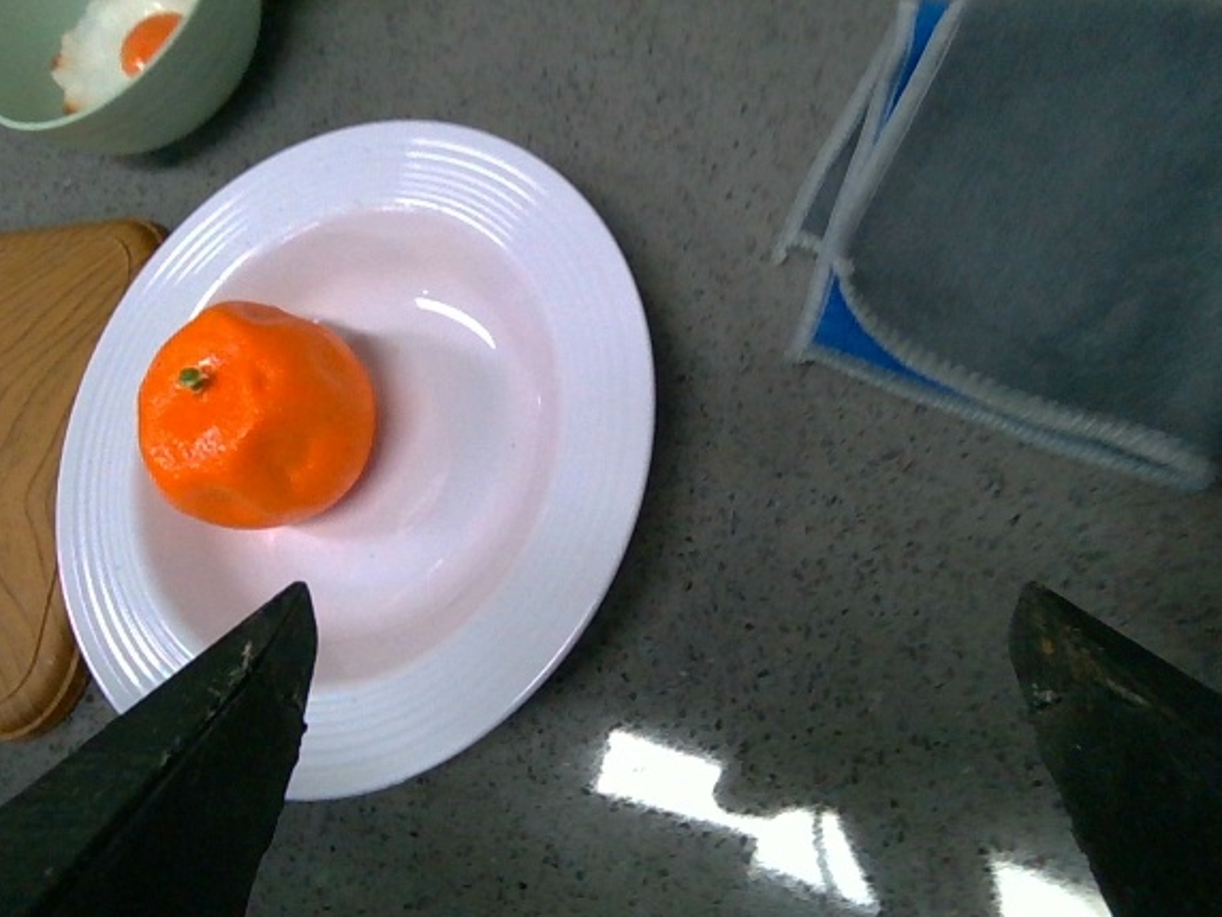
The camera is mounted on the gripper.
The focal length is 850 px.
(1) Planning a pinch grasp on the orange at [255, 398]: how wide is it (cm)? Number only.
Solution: 7.2
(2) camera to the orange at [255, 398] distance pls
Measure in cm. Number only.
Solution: 25.0
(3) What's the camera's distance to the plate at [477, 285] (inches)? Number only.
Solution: 11.6
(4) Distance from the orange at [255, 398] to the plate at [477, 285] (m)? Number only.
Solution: 0.086
